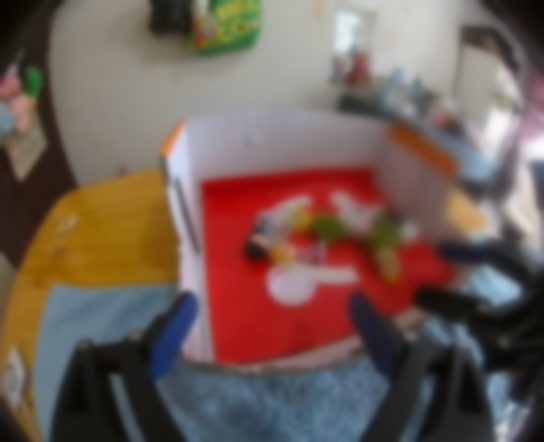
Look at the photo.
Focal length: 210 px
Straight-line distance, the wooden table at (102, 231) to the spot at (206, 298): twenty centimetres.
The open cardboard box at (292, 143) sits twenty-four centimetres from the camera.
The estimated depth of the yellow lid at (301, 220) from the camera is twenty-two centimetres.
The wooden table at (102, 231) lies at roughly twenty-two centimetres from the camera.
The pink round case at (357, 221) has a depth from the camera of twenty-one centimetres.
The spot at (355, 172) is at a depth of twenty-nine centimetres.
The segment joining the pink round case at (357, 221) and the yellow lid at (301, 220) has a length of six centimetres.
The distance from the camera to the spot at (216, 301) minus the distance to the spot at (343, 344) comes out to four centimetres.
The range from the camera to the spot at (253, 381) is twelve centimetres.
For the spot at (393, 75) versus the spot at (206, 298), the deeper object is the spot at (393, 75).
